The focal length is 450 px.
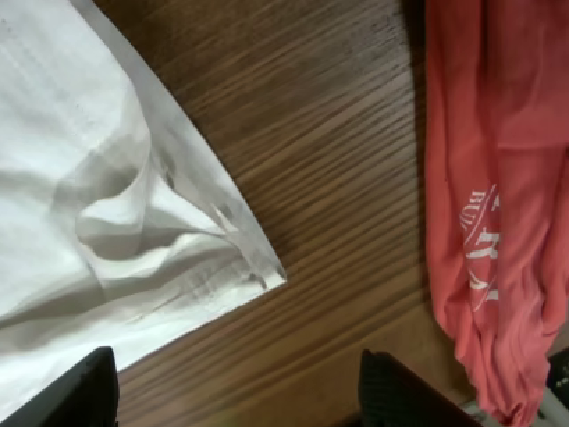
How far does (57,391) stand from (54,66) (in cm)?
11.0

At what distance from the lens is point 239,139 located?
0.176 metres

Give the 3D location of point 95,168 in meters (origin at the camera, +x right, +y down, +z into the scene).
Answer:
(-0.071, -0.017, 0.163)

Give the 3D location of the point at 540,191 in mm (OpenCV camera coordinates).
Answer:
(113, -10, 208)

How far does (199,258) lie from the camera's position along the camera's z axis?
0.196m

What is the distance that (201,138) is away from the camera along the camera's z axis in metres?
0.169

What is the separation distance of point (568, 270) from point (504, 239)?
0.166 feet

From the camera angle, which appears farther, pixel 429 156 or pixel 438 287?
pixel 438 287

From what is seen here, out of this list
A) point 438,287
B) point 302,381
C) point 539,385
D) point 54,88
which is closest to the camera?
point 54,88

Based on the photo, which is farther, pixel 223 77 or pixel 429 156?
pixel 429 156

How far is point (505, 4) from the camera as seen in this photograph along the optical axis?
0.155 metres

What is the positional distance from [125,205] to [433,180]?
136mm

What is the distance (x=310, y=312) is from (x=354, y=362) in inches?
2.48

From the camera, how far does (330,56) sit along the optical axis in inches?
6.60

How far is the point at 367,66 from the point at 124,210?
109 millimetres

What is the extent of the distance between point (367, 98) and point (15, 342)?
0.614 ft

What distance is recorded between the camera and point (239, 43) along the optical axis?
15.5cm

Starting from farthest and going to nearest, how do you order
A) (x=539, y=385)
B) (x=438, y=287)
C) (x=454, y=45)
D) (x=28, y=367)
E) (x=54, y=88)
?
(x=539, y=385)
(x=438, y=287)
(x=28, y=367)
(x=454, y=45)
(x=54, y=88)

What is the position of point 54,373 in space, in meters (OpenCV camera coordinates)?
(-0.112, 0.078, 0.213)

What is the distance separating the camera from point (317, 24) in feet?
0.523

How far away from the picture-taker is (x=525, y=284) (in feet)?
0.817

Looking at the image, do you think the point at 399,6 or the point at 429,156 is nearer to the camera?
the point at 399,6

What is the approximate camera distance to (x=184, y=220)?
18.4cm
